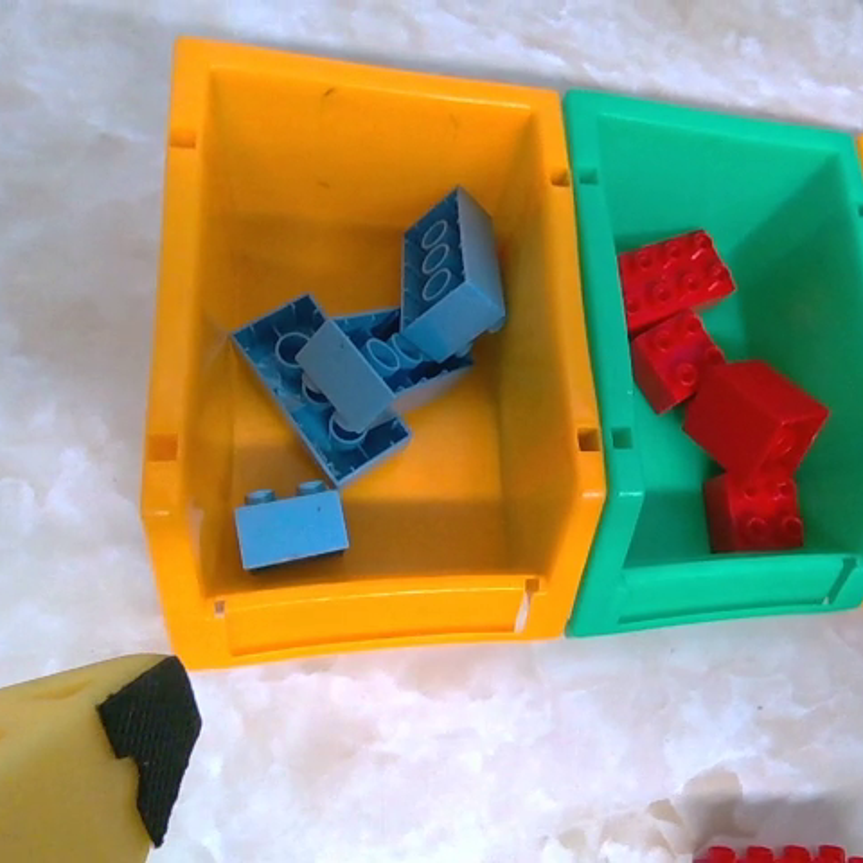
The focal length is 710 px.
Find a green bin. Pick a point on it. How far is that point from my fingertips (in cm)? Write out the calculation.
Where the fingertips would meet: at (539, 695), depth: about 9.4 cm
Green bin: at (833, 252), depth: about 27.2 cm
Ahead = object depth - fingertip depth = 27.2 - 9.4 = 17.8 cm
Right of the fingertips: about 11.5 cm
Down from the fingertips: about -10.6 cm
Distance = sqrt(ahead^2 + right^2 + down^2) = sqrt(17.8^2 + 11.5^2 + (-10.6)^2) = 23.7 cm
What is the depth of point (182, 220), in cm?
19.1
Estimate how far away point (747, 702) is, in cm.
28.5
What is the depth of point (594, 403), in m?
0.210
